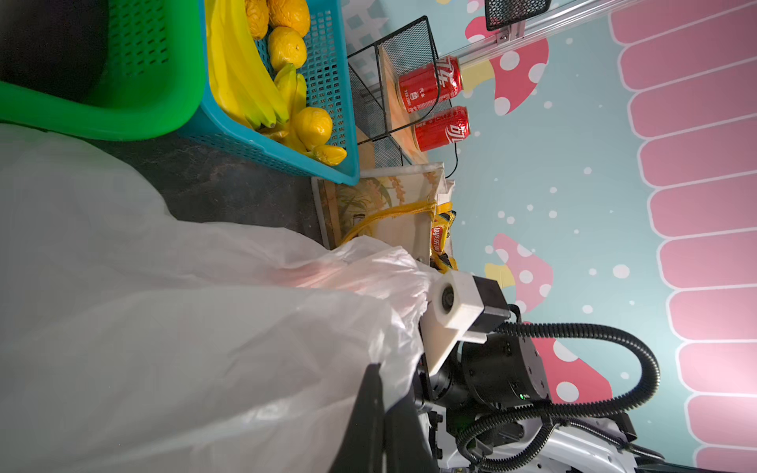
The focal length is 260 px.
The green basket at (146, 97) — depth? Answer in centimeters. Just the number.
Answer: 17.8
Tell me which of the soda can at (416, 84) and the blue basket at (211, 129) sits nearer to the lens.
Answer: blue basket
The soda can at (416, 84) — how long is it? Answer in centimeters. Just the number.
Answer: 11.1
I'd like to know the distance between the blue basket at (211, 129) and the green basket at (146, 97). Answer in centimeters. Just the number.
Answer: 5.1
